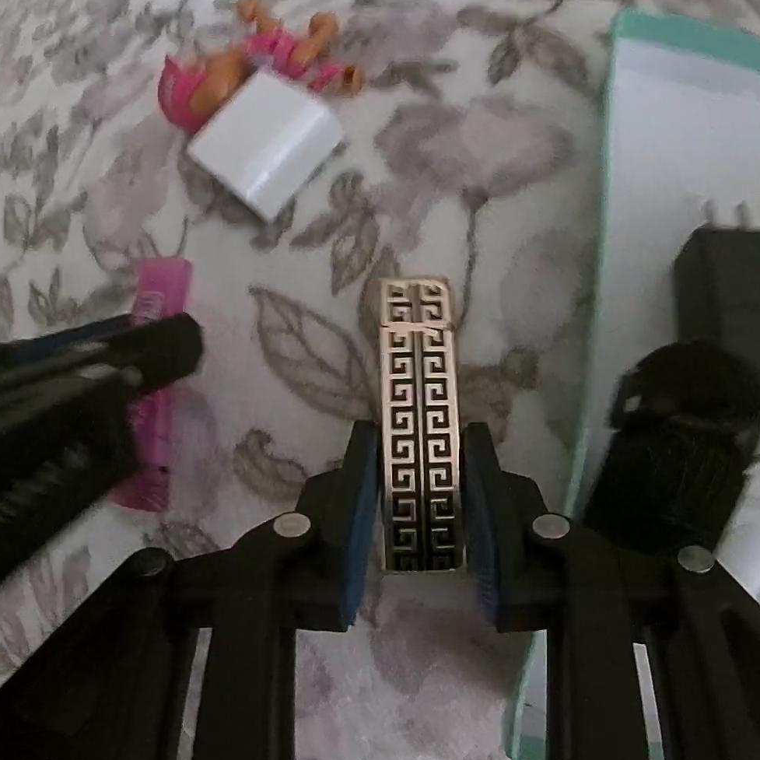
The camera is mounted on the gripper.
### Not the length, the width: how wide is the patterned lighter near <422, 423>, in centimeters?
roughly 1.9 cm

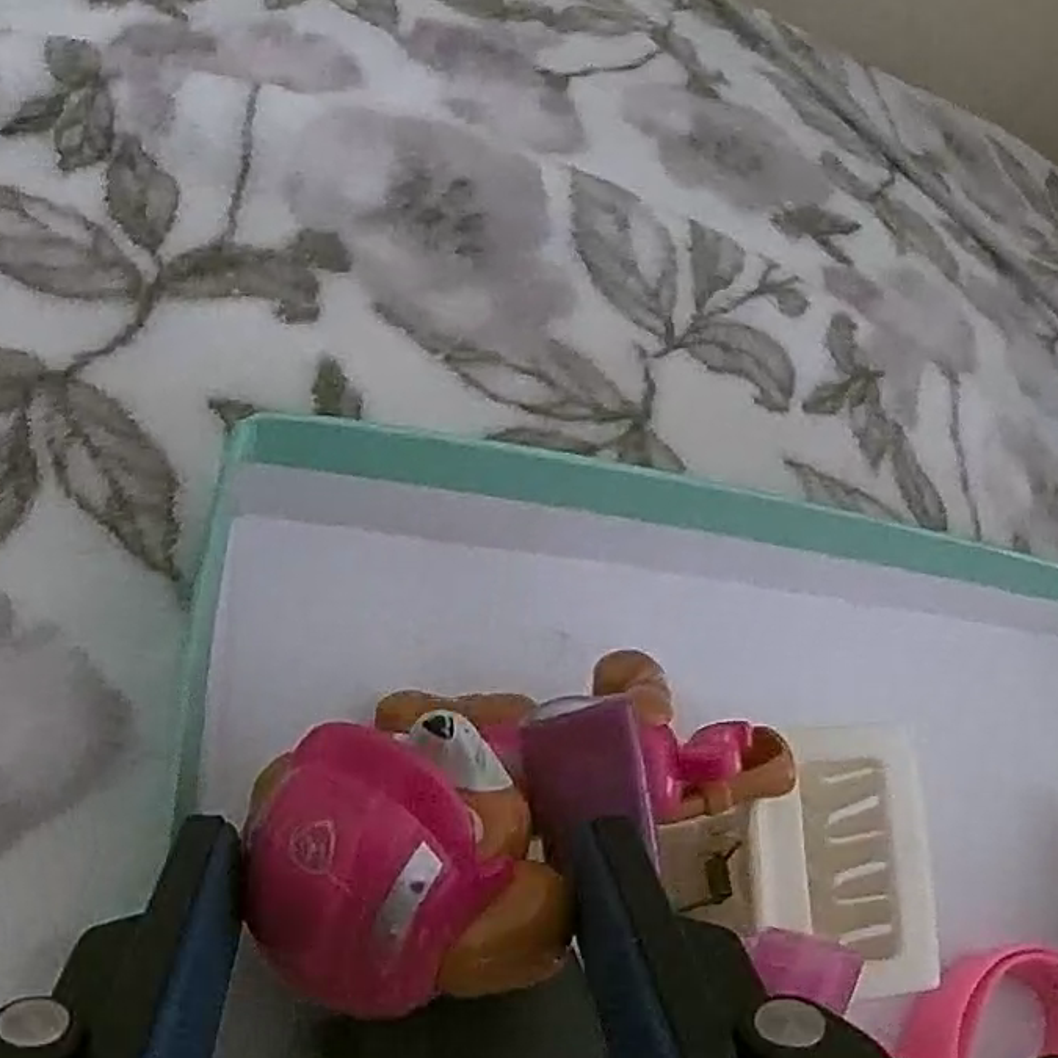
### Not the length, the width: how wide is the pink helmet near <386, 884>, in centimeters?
roughly 2.7 cm

